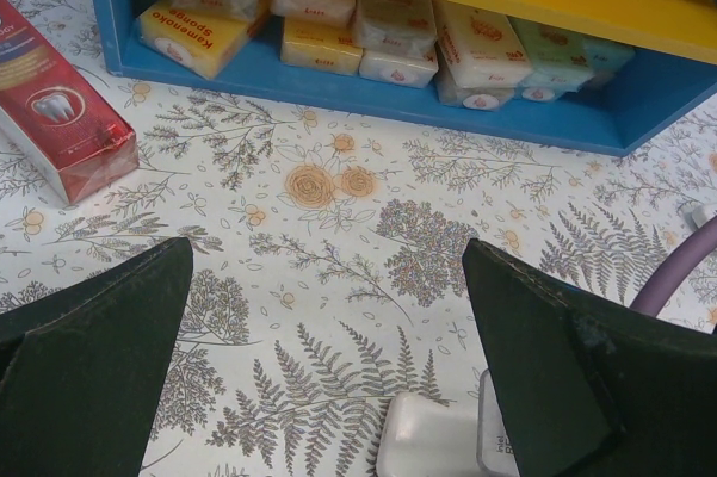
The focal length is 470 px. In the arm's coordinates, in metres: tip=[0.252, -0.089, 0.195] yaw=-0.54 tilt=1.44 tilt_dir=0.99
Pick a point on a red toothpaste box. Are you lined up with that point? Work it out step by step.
Red toothpaste box: at (20, 80)
Where the gripper would land if lowered vertically: (247, 367)
Offset right in the image ≈ -0.173 m
Offset up in the image ≈ 0.162 m
Image right, in the arm's axes = (cos(yaw), sin(yaw)) = (cos(-0.54), sin(-0.54)) = (0.858, -0.514)
Image up, in the arm's axes = (-sin(yaw), cos(yaw)) = (0.514, 0.858)
Move = offset right × image right + offset up × image up = -0.173 × (0.858, -0.514) + 0.162 × (0.514, 0.858) = (-0.065, 0.228) m
Goal = tip + move = (0.252, -0.089) + (-0.065, 0.228) = (0.187, 0.139) m
Length of the move = √((-0.065)² + 0.228²) = 0.237 m
Lined up (within 0.02 m)? 0.237 ≥ 0.02, so no
